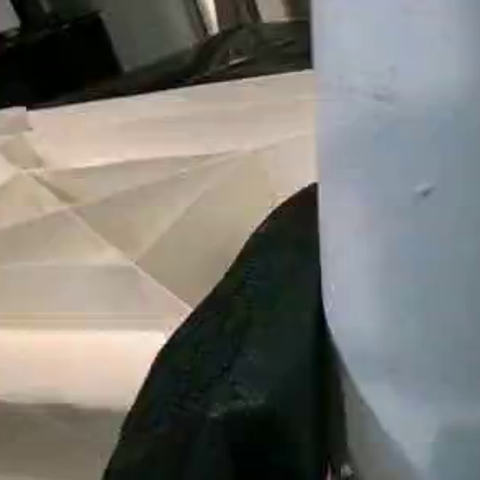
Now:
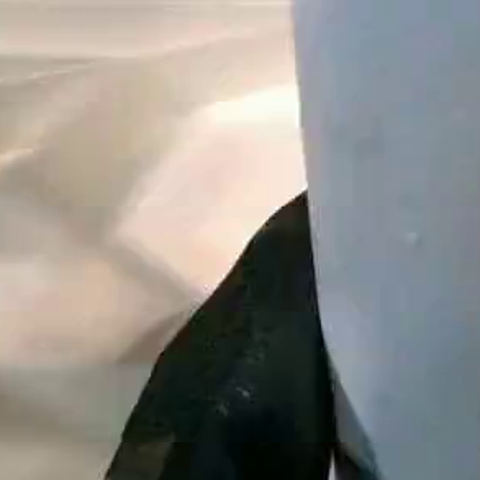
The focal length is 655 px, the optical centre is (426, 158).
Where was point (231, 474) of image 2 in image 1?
on the gripper
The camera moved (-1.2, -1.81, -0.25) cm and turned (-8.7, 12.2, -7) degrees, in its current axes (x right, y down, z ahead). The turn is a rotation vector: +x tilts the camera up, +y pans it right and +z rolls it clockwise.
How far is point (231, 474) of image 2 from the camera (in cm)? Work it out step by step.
Same point in image 1: it moves with the camera, so can't triangulate
Estimated depth ≈ 5.8 cm
